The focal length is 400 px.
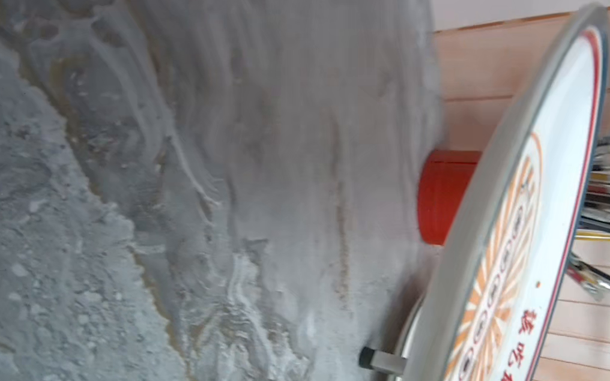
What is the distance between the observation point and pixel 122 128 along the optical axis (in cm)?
16.6

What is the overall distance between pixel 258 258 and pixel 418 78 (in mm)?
224

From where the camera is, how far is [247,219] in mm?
212

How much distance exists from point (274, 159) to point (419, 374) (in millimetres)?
172

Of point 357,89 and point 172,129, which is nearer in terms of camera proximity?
point 172,129

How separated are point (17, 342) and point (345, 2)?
0.759ft

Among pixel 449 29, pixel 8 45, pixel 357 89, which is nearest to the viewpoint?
pixel 8 45

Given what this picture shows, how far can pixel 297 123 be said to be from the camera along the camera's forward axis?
23.9 cm

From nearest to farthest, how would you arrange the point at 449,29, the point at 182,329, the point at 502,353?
the point at 502,353
the point at 182,329
the point at 449,29

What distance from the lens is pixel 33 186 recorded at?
145 mm

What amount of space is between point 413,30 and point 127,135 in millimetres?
260

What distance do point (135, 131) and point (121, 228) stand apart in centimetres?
3.4

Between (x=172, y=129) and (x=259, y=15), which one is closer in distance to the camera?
(x=172, y=129)

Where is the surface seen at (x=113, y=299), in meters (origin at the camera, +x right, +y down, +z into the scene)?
(-0.069, 0.039, 0.163)

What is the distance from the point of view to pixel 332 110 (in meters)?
0.263

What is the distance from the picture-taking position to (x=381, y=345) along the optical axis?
33.2 centimetres

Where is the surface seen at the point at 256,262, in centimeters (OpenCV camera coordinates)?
(-2.4, 3.6, 21.7)

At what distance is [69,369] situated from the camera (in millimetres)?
151

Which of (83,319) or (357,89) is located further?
(357,89)

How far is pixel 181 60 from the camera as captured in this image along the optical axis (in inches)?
7.24

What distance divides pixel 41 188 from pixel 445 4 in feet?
1.175

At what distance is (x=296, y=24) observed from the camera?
236 mm

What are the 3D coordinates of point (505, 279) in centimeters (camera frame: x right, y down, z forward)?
(7.6, 3.1, 14.0)
